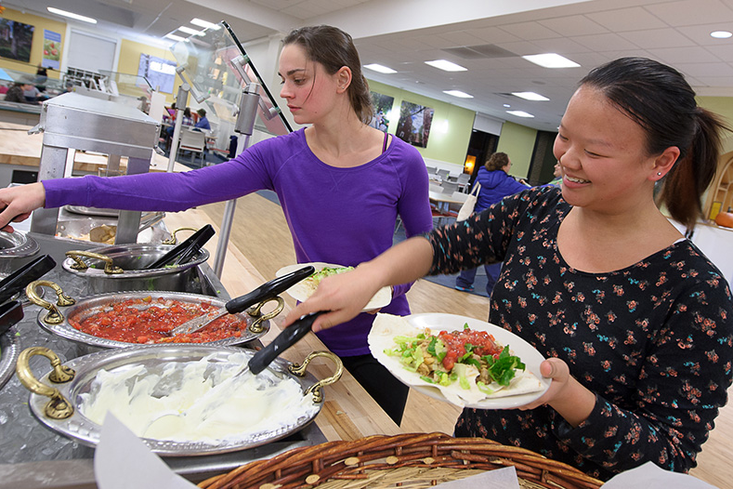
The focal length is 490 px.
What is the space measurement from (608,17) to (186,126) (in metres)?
4.36

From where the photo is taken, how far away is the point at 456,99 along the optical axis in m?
14.3

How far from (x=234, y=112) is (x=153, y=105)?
2592mm

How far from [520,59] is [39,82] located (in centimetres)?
760

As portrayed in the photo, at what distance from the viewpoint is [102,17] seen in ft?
44.9

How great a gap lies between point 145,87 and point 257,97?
4.33m

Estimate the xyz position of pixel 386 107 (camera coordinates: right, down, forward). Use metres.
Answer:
(0.61, -4.17, 14.71)

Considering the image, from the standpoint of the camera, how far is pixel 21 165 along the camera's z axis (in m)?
3.41

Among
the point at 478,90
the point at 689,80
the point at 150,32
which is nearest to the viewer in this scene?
the point at 689,80

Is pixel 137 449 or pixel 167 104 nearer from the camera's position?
pixel 137 449

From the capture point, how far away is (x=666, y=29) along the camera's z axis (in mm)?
5076

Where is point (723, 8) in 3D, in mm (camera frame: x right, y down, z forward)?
(3130, -2071, 4290)

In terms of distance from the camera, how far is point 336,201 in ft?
4.66

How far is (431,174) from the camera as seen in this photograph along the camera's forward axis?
14800 mm

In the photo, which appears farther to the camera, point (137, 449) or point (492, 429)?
point (492, 429)

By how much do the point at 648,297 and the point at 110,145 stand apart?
142cm

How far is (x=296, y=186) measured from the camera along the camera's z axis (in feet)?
4.76

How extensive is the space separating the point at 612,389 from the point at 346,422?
0.49m

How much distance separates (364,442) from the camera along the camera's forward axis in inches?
27.0

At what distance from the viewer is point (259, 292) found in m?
0.96

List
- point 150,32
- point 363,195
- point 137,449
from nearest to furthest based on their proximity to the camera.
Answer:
point 137,449 < point 363,195 < point 150,32

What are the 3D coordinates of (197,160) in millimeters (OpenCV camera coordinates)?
(-4620, -2301, 13170)

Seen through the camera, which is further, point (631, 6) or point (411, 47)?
point (411, 47)
